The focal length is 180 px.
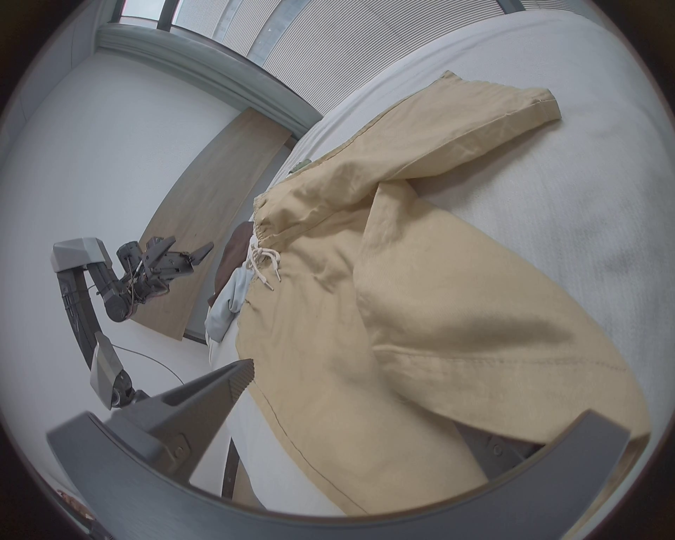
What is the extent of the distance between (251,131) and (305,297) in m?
1.324

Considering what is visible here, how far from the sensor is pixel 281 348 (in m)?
0.198

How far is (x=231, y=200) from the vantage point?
0.889 m

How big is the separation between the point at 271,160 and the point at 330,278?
1.248 metres

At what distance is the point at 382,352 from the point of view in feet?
0.301

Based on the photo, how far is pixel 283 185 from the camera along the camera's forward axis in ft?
1.171

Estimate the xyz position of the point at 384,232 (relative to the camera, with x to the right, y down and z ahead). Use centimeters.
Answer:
(3.2, -2.6, 11.9)

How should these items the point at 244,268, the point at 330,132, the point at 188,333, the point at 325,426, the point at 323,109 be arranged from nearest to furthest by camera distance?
the point at 325,426
the point at 244,268
the point at 330,132
the point at 188,333
the point at 323,109

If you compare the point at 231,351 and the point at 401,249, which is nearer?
the point at 401,249

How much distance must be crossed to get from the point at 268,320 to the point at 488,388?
0.248 meters

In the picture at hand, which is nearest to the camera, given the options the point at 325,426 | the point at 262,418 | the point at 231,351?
the point at 325,426

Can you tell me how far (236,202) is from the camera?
0.905m

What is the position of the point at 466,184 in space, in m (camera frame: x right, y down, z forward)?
(0.093, -0.062, 0.106)

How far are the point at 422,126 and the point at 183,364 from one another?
3.406ft

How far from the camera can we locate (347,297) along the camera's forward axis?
0.152 m

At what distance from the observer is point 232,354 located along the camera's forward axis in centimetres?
33.1

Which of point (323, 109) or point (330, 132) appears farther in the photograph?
point (323, 109)

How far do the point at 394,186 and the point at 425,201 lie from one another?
1.03 inches

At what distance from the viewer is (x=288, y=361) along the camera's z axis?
17.8 centimetres

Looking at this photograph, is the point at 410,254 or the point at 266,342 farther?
the point at 266,342

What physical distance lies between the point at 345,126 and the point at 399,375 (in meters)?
0.553

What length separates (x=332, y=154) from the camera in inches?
13.30

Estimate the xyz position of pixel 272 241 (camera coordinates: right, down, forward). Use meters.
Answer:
(-0.118, -0.053, 0.324)
